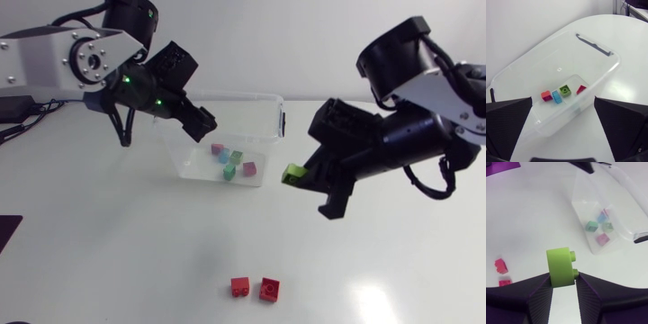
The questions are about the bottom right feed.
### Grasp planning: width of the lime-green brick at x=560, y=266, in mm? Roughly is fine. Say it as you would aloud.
nineteen millimetres

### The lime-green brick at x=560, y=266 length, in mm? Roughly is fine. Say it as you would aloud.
thirty-three millimetres

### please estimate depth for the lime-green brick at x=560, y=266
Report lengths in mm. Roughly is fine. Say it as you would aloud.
ninety-three millimetres

